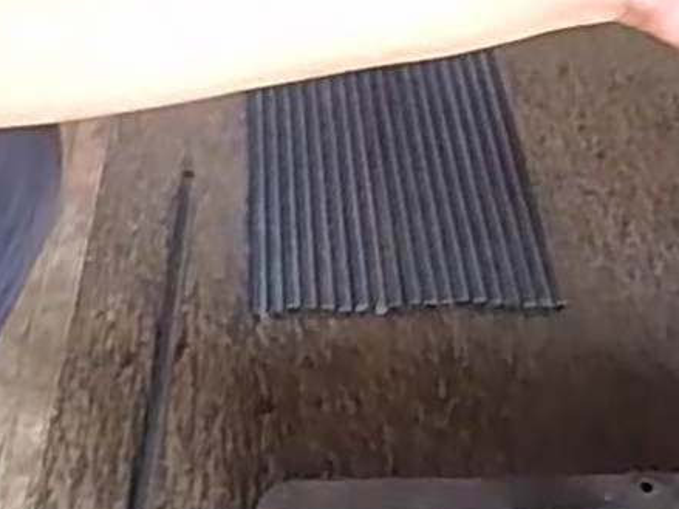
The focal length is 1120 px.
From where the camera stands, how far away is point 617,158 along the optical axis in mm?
928

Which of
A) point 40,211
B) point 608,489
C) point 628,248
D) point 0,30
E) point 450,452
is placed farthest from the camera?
point 628,248

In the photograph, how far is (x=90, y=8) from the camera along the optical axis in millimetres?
257

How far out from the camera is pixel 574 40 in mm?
1022

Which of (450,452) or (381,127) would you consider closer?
(450,452)

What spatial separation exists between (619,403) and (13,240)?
49.8cm

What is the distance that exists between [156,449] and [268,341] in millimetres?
113

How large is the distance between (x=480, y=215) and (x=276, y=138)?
6.88 inches

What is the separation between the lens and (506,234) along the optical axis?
0.846 meters

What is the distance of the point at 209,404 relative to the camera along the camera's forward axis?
29.52 inches

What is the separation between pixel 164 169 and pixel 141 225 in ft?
0.188

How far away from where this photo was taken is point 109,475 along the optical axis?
0.706m

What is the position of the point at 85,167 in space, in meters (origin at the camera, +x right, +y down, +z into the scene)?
(-0.199, -0.068, 0.878)

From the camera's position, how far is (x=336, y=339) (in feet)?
2.585

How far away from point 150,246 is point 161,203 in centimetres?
4.3

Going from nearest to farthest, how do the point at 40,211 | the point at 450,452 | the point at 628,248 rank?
the point at 40,211, the point at 450,452, the point at 628,248

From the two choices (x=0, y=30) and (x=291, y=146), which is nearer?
(x=0, y=30)

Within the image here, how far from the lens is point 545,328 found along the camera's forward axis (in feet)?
2.635

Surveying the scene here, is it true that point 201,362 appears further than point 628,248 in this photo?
No

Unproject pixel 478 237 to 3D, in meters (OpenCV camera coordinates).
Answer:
(0.105, -0.013, 0.843)

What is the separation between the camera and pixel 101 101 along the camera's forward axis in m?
0.285

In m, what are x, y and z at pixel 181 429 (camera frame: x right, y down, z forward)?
(-0.102, 0.113, 0.736)

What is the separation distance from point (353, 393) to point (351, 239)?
12.8cm
